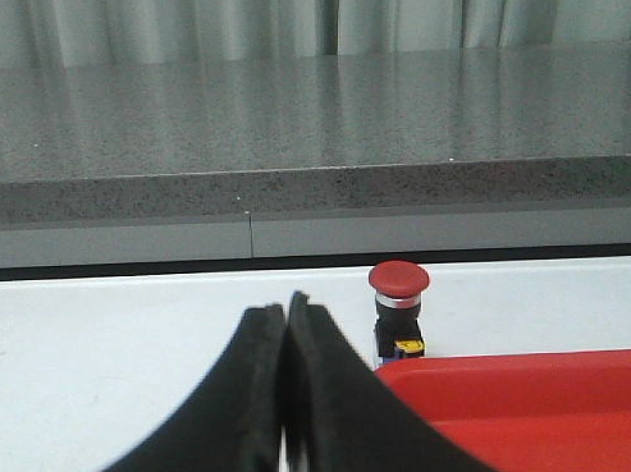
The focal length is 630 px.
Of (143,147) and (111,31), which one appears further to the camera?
(111,31)

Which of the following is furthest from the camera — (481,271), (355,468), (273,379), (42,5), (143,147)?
(42,5)

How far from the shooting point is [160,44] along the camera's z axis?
1110 millimetres

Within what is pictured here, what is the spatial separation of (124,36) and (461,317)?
896 millimetres

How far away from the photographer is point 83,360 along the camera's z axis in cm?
45.9

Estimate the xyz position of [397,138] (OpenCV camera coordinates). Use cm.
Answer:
(7.9, -9.4, 60.5)

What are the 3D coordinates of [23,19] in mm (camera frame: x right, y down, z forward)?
(-536, -397, 1117)

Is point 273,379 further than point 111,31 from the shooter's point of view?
No

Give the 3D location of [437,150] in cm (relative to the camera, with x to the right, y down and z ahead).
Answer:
(10.9, -7.7, 56.5)

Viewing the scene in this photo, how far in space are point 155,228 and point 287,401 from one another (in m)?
0.47

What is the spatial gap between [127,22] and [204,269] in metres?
0.71

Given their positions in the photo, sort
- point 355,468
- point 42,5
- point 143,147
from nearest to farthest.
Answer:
point 355,468, point 143,147, point 42,5

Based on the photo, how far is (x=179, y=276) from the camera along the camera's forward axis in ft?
1.87

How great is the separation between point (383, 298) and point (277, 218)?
7.28 inches

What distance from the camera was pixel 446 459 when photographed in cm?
7.2

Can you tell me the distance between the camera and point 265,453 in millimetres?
77

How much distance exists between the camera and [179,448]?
0.07 meters

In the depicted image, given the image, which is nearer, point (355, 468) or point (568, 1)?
point (355, 468)

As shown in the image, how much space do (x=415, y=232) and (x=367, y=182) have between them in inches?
2.78

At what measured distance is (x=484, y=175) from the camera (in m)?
0.54

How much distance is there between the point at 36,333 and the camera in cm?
49.3

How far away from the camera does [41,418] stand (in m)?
0.40

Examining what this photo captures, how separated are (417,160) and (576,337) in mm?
183
